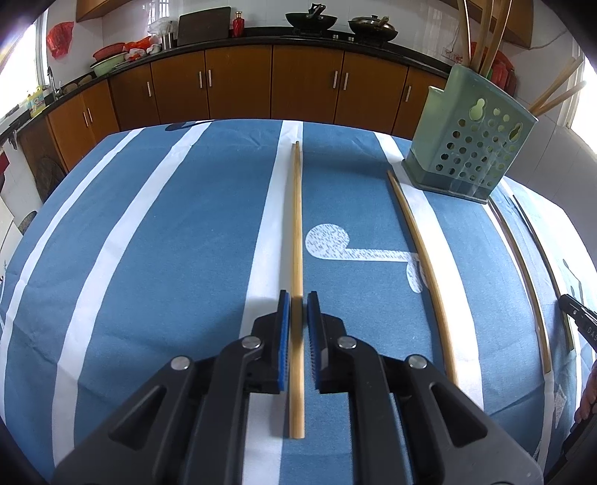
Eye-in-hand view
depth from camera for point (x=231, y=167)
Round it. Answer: 8 inches
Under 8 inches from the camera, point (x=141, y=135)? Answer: No
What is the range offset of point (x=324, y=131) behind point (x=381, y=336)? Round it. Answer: 6 inches
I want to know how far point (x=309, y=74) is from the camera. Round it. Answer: 39 inches
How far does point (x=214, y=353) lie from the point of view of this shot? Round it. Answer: 4 inches
